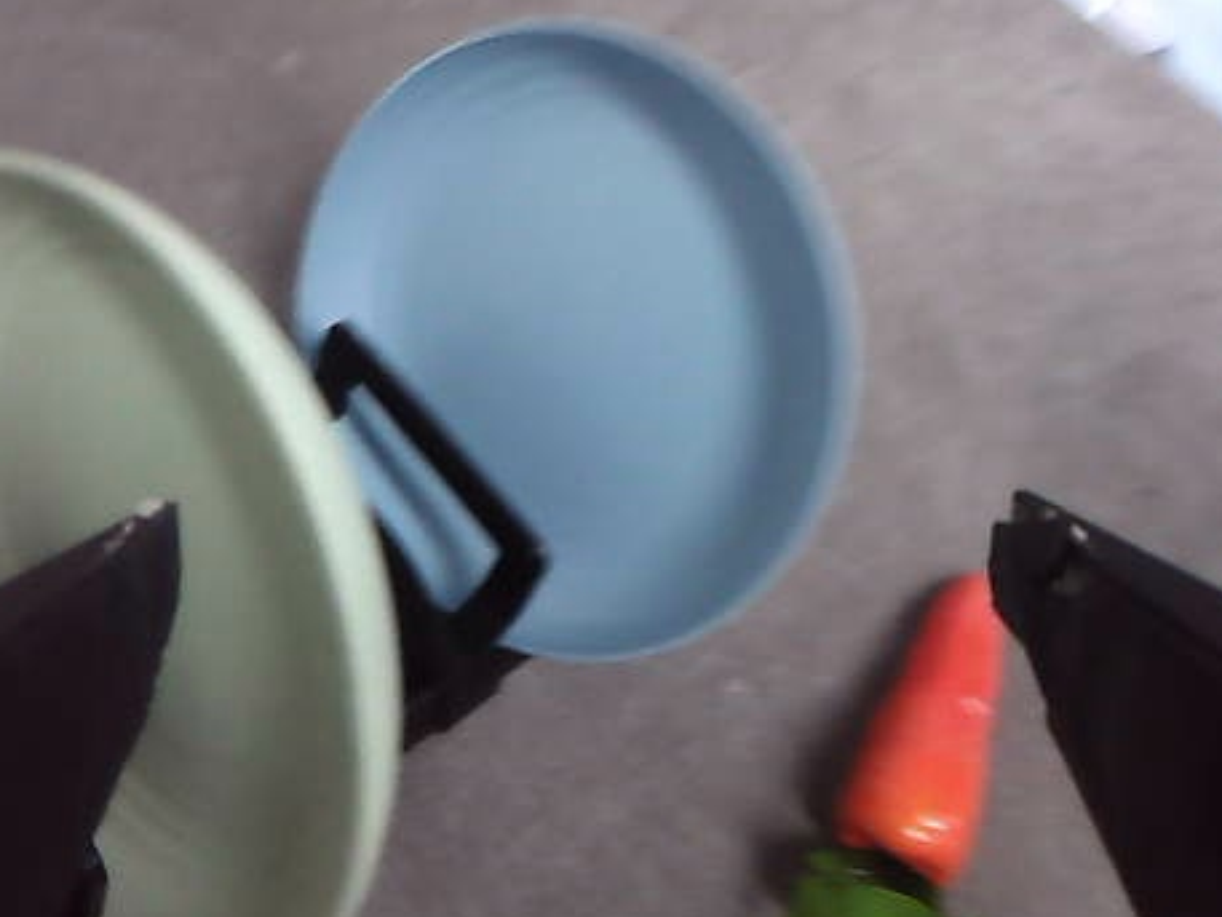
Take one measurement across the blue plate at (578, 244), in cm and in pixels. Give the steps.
Real size ≈ 19.2 cm
Edges: (420, 68), (771, 573)
Size in pixels = √((771 − 420)² + (573 − 68)²) = 615 px
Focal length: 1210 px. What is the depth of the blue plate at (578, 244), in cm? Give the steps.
Depth = focal length × real size / size in pixels = 1210 × 19.2 / 615 = 37.8 cm
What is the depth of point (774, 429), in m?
0.35
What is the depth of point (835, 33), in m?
0.79
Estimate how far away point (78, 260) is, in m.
0.28
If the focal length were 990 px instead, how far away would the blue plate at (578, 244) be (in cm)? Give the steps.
Depth = focal length × real size / size in pixels = 990 × 19.2 / 615 = 30.9 cm
